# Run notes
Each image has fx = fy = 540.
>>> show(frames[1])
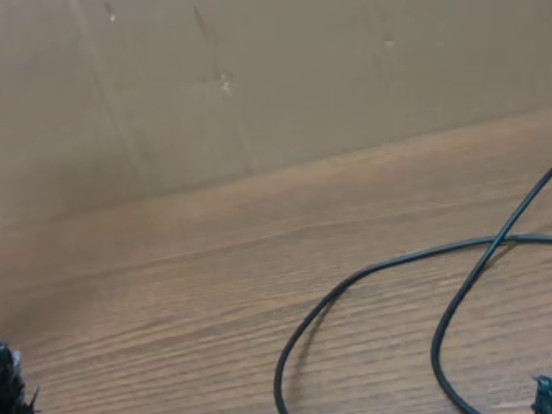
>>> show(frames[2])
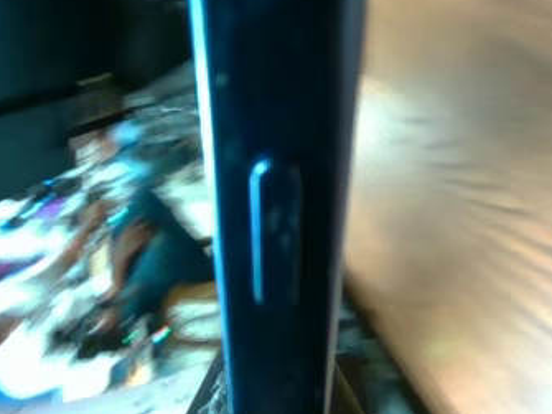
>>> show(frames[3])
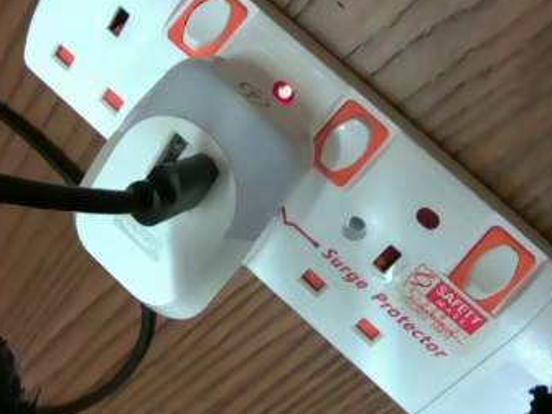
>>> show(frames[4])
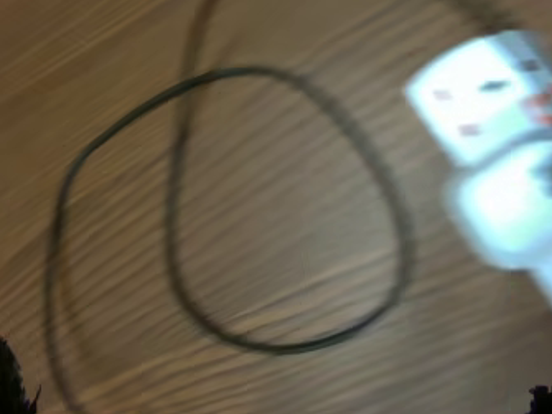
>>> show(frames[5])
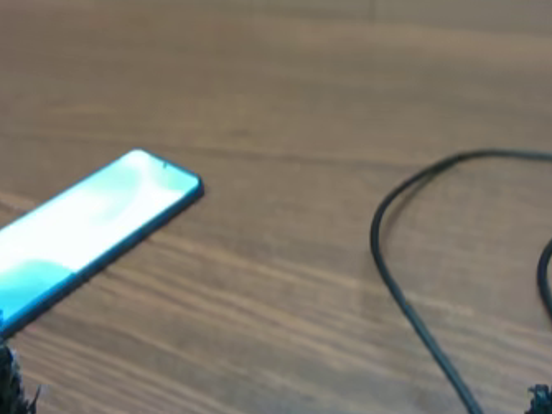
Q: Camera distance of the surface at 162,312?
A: Roughly 288 mm from the viewpoint.
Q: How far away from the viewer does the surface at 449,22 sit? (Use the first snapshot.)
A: The depth is 540 mm.
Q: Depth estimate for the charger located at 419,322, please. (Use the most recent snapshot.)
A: 266 mm.
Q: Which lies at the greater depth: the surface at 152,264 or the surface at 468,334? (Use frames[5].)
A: Looks like the surface at 152,264.
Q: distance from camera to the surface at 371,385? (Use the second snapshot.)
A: Its depth is about 483 mm.
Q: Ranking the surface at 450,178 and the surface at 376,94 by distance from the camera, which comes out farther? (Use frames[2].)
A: The surface at 376,94 lies farther out.
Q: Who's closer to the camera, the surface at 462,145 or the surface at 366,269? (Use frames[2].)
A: The surface at 462,145 is nearer the lens.
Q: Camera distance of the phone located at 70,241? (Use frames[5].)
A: Around 324 mm.
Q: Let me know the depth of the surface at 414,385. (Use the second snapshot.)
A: Roughly 475 mm from the viewpoint.
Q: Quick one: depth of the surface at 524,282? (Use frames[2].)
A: Close to 362 mm.
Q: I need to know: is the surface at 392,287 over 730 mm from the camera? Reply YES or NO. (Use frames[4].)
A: NO
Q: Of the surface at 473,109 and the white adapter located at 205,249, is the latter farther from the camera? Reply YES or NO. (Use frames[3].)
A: NO
